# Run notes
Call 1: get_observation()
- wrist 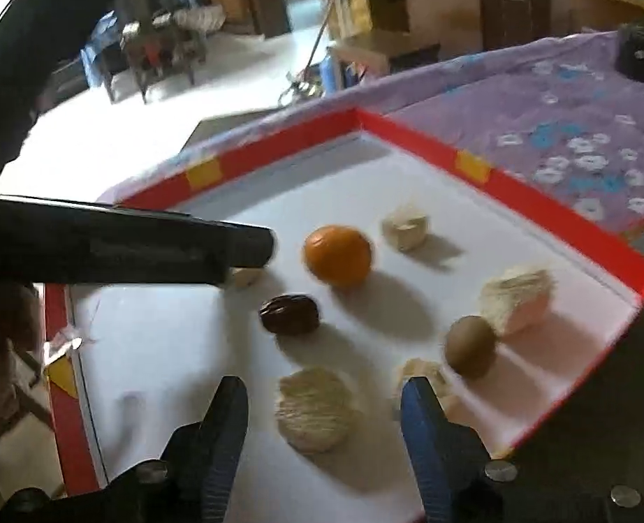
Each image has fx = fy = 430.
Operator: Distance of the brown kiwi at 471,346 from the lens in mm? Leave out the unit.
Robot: 159
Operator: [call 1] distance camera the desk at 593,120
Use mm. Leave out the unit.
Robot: 327
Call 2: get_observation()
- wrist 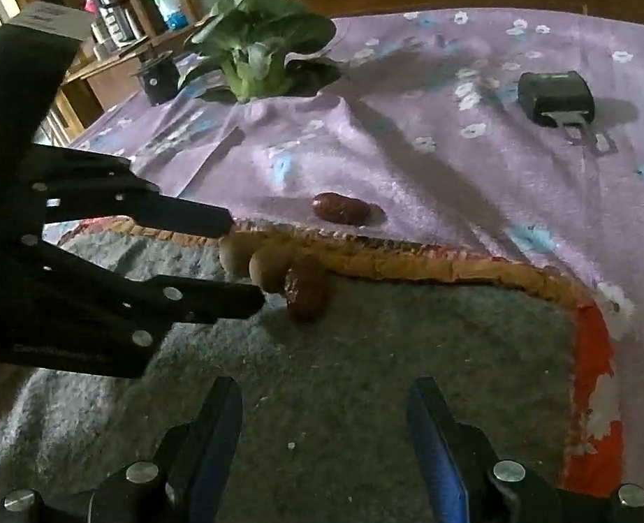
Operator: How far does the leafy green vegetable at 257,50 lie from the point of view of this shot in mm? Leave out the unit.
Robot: 346
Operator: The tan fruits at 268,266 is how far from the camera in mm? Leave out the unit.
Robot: 197
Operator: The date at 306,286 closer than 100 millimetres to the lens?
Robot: no
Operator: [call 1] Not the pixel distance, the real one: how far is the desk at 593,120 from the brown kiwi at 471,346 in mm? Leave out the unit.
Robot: 306
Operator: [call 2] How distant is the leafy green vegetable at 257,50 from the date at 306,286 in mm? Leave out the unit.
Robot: 260
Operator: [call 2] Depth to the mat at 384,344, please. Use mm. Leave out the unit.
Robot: 170
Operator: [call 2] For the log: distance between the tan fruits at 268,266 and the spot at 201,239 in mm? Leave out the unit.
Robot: 76
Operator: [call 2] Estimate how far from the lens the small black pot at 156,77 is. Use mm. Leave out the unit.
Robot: 535
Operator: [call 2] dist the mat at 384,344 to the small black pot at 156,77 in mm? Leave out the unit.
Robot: 534
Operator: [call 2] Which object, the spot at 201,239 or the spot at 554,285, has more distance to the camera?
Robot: spot at 201,239
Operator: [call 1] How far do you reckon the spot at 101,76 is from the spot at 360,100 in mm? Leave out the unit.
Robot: 3476
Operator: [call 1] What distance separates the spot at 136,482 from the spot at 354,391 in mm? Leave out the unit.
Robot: 117
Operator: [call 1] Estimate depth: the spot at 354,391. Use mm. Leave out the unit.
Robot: 172
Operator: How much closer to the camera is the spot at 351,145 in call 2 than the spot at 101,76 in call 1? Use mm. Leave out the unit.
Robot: 2718
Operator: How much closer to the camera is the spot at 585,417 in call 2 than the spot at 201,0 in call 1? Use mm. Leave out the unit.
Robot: 3497
